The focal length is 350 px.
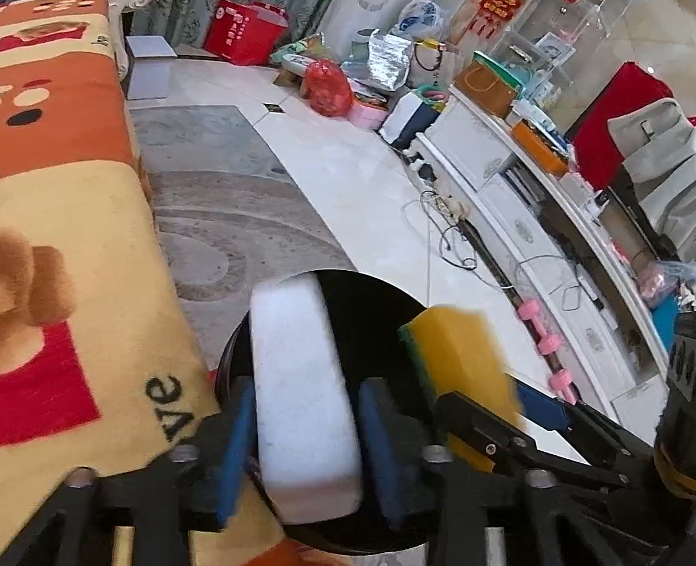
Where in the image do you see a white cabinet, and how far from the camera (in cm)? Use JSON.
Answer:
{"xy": [543, 228], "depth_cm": 131.4}

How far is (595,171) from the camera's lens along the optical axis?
1.29m

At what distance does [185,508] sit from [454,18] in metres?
2.37

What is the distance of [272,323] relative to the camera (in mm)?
125

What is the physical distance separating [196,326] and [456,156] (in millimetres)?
1371

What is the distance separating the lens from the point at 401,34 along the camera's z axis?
1.66 metres

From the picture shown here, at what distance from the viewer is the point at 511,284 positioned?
1.44m

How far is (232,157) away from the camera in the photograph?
1.08 meters

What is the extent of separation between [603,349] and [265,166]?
1.47m

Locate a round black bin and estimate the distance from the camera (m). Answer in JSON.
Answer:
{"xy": [371, 297], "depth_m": 0.283}

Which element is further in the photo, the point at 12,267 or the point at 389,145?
the point at 389,145

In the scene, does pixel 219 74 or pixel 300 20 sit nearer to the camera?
pixel 219 74

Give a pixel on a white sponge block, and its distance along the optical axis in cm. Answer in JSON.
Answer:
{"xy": [302, 389], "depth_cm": 10.6}

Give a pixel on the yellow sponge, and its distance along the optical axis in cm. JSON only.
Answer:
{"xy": [457, 354], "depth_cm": 17.6}

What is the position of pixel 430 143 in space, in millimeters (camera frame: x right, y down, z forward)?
(414, -683, 1615)

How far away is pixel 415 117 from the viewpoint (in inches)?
64.07

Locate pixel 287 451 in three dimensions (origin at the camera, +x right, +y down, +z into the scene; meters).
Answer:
(-0.016, 0.048, 0.091)

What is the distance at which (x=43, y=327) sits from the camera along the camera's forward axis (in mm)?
125

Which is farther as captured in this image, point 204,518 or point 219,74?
point 219,74

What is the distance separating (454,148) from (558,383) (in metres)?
1.12

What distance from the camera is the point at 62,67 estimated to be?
0.25 meters
